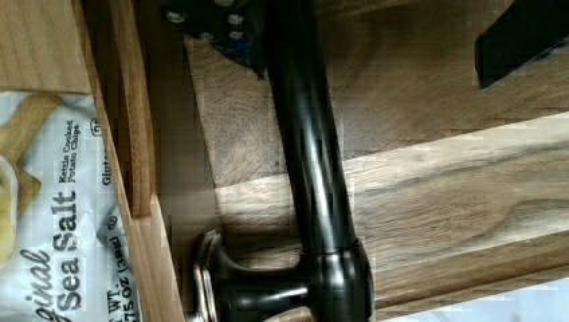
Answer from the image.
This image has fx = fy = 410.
Depth reading at the spot at pixel x=291, y=246 in centimetres? Reply in plain English. The spot at pixel x=291, y=246 sits about 22.3 centimetres away.
Can you tell how far the spot at pixel x=375, y=63 is from the camera in centimetres? Reply in plain English. I'd say 21.6 centimetres.
From where this photo was taken, how far away is the spot at pixel x=440, y=263 in centimetres? Reply in plain English. I'd estimate 22.6 centimetres.
What is the depth value of the spot at pixel x=236, y=203 in centimetres? Reply in plain English. I'd estimate 22.0 centimetres.
Please report the distance between the lens and the spot at pixel x=436, y=167. Use centimetres. Reply in plain English. 22.1 centimetres from the camera.
Tell me the distance from the viewpoint to the spot at pixel x=337, y=35. Use centimetres. Reply in plain English. It's about 21.4 centimetres away.
